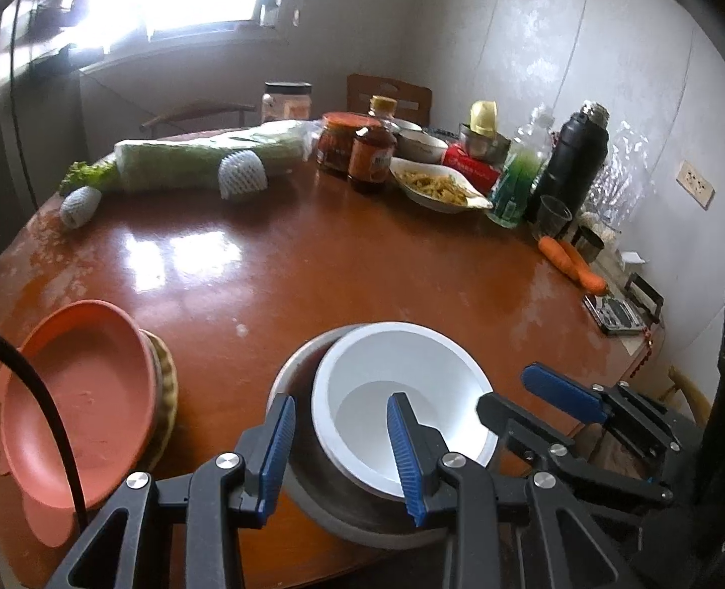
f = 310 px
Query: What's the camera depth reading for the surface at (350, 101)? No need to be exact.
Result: 112cm
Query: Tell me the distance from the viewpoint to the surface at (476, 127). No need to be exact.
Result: 48cm
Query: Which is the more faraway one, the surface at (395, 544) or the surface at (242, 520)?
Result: the surface at (395, 544)
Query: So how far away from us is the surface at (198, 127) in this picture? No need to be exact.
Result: 105cm
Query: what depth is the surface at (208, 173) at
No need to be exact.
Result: 37cm
